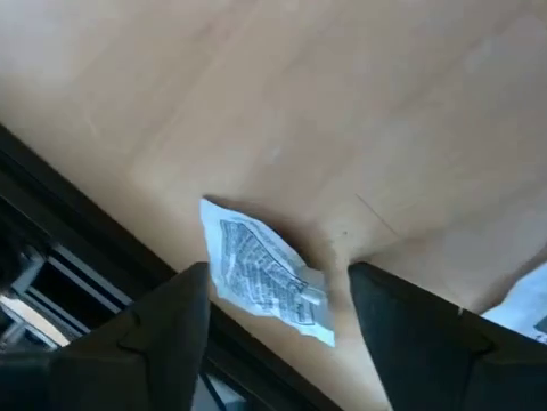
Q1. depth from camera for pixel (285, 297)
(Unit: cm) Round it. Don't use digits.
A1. twelve centimetres

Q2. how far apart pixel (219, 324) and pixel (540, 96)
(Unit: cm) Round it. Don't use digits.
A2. twelve centimetres

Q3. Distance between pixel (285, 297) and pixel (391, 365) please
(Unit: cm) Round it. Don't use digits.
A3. four centimetres

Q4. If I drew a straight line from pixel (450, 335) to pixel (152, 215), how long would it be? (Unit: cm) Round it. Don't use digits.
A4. nine centimetres

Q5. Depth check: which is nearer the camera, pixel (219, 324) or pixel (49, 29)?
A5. pixel (49, 29)

